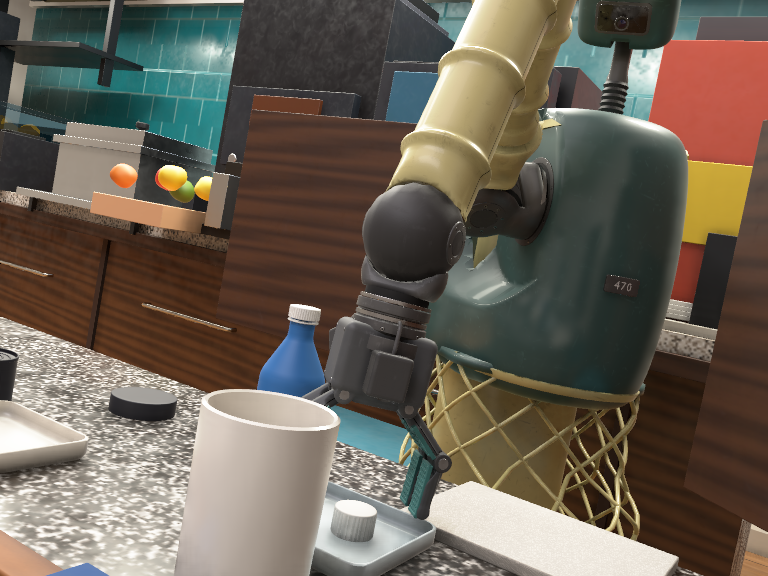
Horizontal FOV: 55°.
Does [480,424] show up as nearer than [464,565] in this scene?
No

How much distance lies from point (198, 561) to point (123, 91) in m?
4.84

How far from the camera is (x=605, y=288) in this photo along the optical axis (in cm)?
117.5

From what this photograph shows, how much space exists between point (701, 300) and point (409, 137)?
1.36 m

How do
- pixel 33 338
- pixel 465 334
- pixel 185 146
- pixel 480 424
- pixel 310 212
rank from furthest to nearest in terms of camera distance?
pixel 185 146 > pixel 310 212 > pixel 480 424 > pixel 465 334 > pixel 33 338

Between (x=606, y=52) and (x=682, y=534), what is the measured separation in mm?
2127

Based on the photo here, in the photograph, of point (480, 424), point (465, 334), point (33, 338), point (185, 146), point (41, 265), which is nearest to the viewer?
point (33, 338)

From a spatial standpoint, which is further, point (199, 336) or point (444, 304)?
point (199, 336)

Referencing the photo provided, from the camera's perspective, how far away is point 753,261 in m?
0.94

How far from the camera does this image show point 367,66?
7.717 ft

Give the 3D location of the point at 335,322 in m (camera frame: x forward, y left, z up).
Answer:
(1.563, 0.104, -0.074)

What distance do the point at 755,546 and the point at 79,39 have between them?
5.02 metres

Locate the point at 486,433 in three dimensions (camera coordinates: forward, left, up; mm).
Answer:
(1276, -179, -254)

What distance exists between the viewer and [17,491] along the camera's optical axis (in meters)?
0.58

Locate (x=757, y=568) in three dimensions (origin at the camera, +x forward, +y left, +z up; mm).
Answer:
(2962, -1510, -1134)

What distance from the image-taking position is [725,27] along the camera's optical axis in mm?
1845

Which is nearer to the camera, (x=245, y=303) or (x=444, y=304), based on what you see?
(x=444, y=304)

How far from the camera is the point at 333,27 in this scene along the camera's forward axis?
2.43 metres

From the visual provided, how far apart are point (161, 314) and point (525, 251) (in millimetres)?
1881

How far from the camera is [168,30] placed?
458.6cm

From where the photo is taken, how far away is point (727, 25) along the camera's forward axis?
1843 millimetres

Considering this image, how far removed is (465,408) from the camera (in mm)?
1443

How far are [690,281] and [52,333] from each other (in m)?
2.55
